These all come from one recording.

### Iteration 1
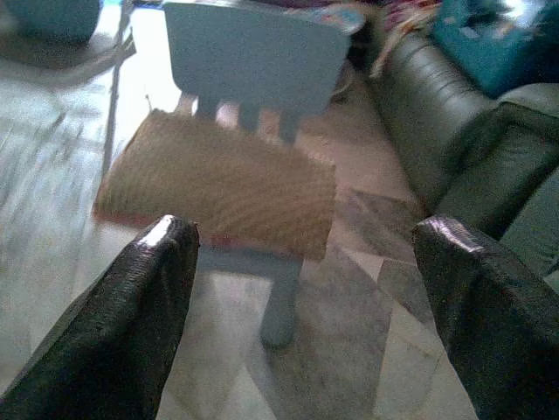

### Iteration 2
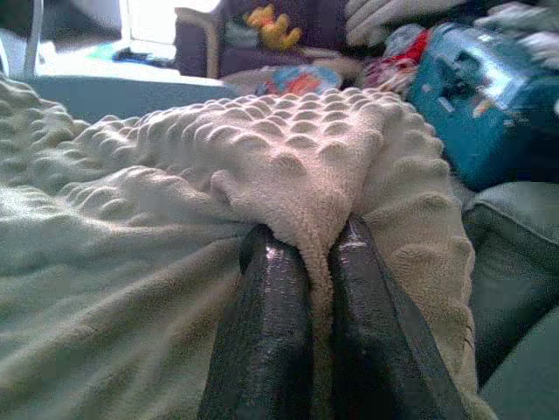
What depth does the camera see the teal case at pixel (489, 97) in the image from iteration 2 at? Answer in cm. roughly 74.0 cm
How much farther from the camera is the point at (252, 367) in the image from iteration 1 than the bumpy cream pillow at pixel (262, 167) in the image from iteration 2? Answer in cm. 72.2 cm
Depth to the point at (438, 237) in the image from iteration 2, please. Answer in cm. roughly 10.6 cm
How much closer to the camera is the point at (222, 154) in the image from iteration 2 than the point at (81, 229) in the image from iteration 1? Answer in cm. 90.0 cm
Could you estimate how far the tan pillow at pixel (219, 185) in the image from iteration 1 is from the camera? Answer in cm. roughly 63.1 cm
